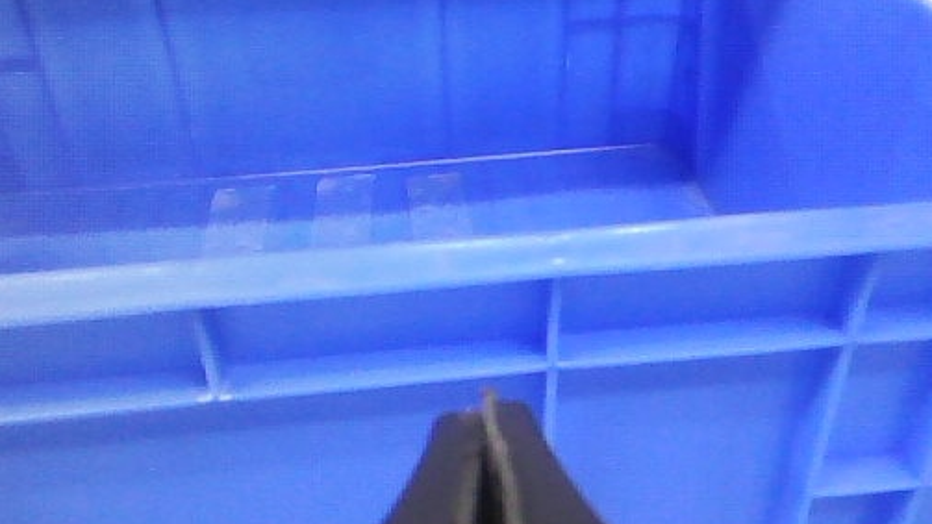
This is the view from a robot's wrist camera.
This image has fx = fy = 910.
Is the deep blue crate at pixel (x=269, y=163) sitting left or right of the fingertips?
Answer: left
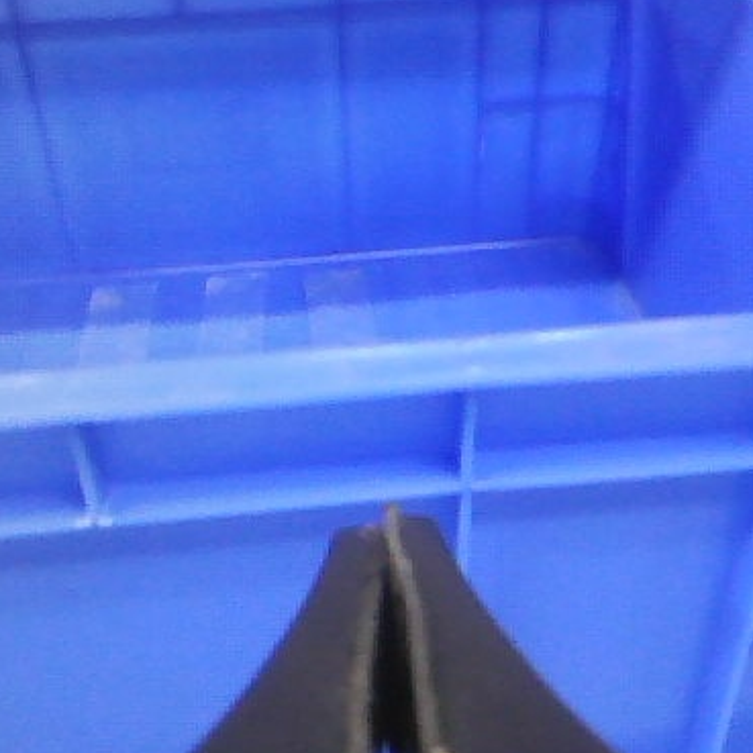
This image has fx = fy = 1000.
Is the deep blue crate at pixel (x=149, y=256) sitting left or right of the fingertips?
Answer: left
